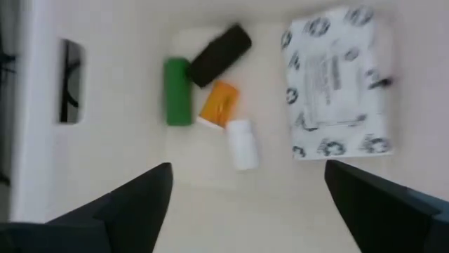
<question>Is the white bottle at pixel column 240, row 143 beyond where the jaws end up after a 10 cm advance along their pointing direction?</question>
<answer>yep</answer>
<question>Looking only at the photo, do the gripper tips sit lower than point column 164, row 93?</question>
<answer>yep</answer>
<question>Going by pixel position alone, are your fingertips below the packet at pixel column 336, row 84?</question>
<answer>yep</answer>
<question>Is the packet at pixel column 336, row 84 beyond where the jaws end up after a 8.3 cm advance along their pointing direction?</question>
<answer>yep</answer>
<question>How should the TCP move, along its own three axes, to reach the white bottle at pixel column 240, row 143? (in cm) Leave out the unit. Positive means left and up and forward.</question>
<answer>[-1.0, -8.5, 22.4]</answer>
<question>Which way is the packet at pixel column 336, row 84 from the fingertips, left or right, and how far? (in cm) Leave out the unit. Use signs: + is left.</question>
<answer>-12.5</answer>
